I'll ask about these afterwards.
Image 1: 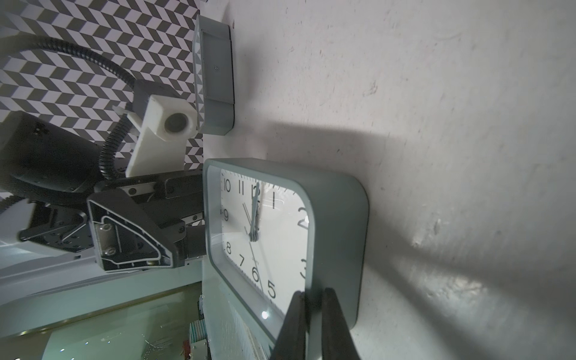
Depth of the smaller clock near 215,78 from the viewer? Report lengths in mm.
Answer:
Somewhere near 284 mm.
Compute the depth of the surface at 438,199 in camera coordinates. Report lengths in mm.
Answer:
That's 81 mm.
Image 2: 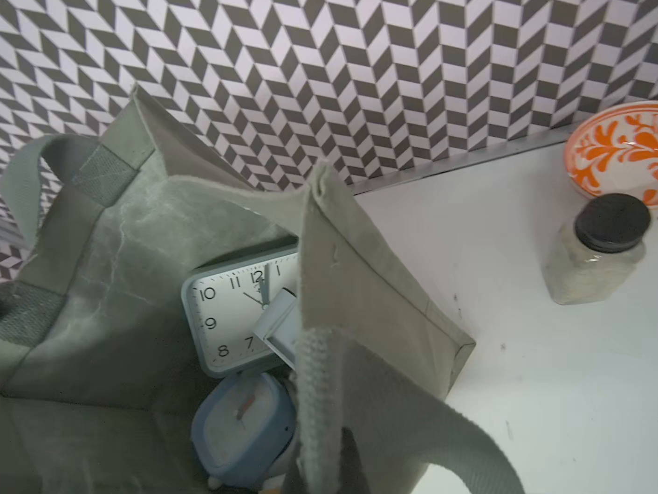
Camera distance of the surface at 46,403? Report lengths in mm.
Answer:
Its depth is about 217 mm.
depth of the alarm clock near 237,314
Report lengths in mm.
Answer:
The alarm clock near 237,314 sits about 248 mm away.
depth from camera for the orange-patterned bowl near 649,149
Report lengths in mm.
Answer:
I'd estimate 381 mm.
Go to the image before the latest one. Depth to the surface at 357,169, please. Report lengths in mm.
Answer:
Roughly 113 mm.
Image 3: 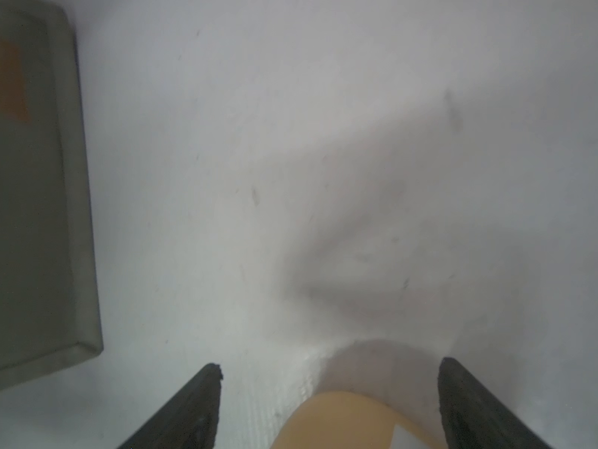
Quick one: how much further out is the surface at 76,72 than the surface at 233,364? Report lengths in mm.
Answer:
59 mm farther.
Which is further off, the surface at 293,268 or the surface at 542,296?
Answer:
My answer is the surface at 293,268.
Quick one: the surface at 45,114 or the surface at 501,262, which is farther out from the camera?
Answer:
The surface at 45,114 is further.
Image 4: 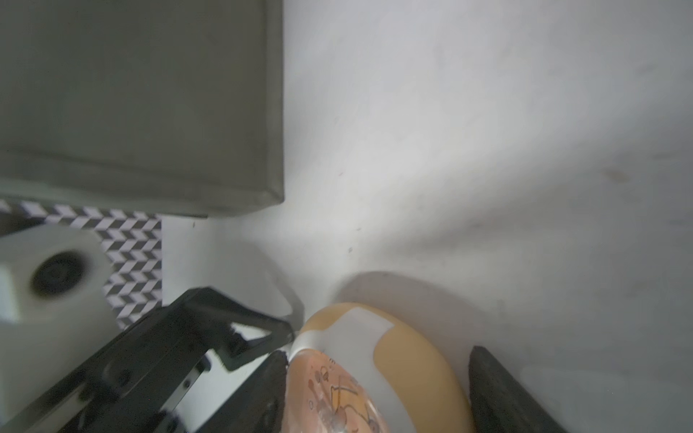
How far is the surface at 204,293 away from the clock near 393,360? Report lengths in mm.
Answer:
It's about 151 mm.
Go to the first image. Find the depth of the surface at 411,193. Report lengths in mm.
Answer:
Depth: 90 mm.
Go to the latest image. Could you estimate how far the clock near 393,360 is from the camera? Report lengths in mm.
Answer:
About 84 mm from the camera.
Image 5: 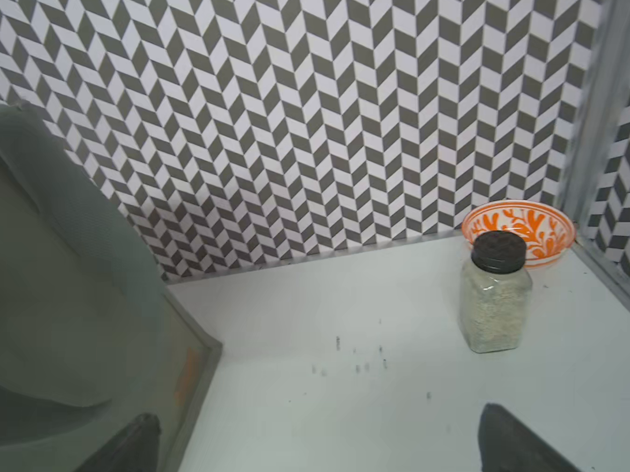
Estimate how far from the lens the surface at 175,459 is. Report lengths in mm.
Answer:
Estimated at 306 mm.
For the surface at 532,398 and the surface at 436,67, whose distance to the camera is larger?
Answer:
The surface at 436,67, it's more distant.
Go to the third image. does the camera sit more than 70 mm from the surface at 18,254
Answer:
Yes.
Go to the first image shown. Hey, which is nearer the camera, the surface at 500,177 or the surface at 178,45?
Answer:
The surface at 500,177, by the look of it.
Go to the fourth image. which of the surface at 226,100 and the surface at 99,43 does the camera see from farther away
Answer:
The surface at 226,100 sits farther back.
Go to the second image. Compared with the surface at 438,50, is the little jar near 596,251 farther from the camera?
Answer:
No.
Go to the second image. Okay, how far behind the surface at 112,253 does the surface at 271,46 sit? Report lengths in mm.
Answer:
About 134 mm further away.
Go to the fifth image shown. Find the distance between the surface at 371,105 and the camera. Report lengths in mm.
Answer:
The camera is 433 mm from the surface at 371,105.
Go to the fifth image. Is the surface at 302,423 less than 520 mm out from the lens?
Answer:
Yes.
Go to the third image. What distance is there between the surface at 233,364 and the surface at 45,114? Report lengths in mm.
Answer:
About 206 mm, straight-line.
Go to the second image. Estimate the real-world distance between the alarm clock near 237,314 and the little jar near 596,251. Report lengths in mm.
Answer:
I get 291 mm.
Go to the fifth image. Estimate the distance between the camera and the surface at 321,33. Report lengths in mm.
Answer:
Approximately 384 mm.
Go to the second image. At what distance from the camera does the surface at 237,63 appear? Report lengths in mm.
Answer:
The depth is 374 mm.
